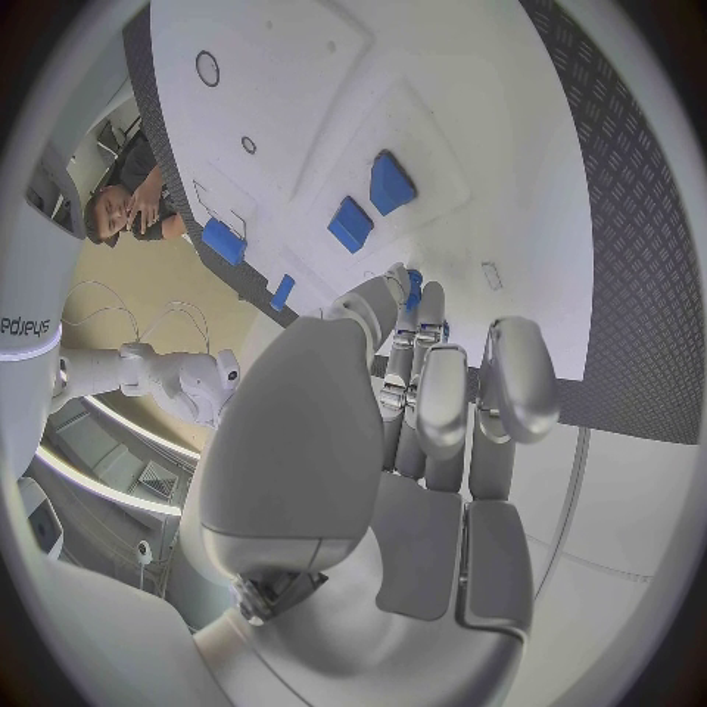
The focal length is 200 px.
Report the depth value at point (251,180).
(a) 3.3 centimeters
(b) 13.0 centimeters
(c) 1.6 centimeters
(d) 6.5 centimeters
b
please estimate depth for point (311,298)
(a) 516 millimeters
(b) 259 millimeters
b
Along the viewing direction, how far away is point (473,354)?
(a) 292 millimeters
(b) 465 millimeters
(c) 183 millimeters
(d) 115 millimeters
c
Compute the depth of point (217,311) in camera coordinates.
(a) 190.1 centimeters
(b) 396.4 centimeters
a
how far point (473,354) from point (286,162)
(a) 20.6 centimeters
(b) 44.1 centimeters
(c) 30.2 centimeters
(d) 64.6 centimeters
a
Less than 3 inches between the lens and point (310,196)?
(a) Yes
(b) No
b
